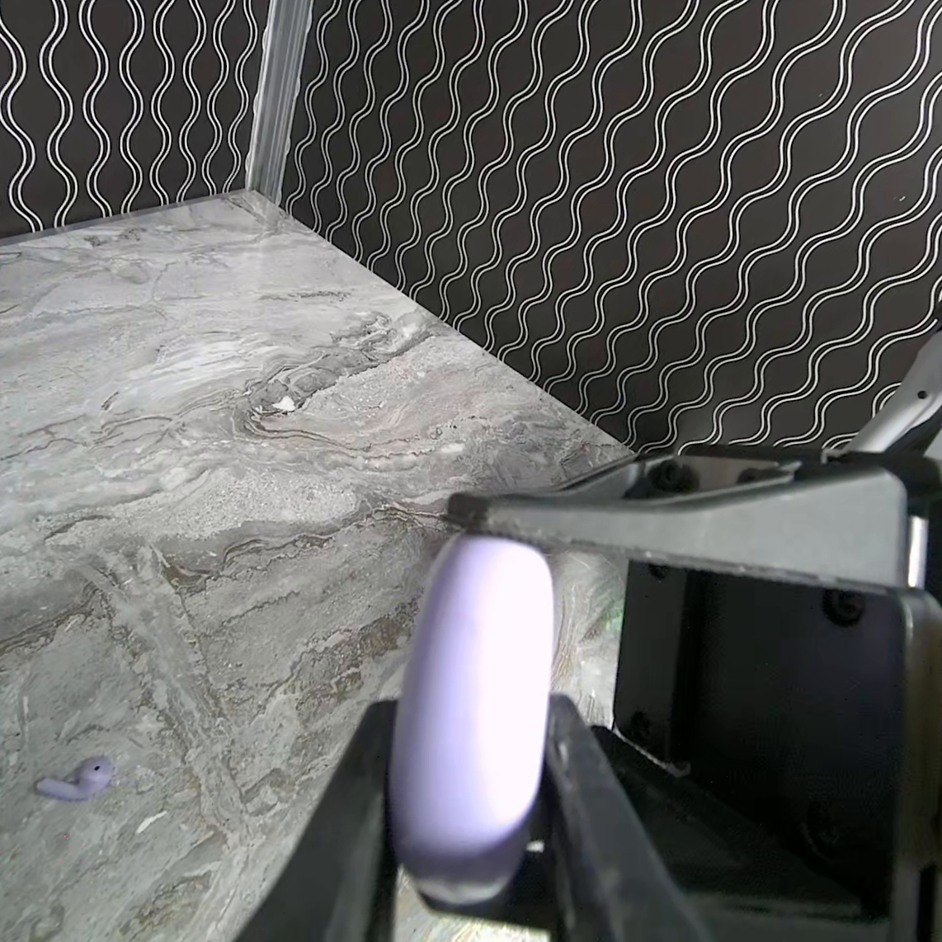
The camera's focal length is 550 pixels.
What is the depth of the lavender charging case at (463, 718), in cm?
7.2
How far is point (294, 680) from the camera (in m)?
0.381
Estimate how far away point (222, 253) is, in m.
0.684
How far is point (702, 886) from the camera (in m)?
0.090
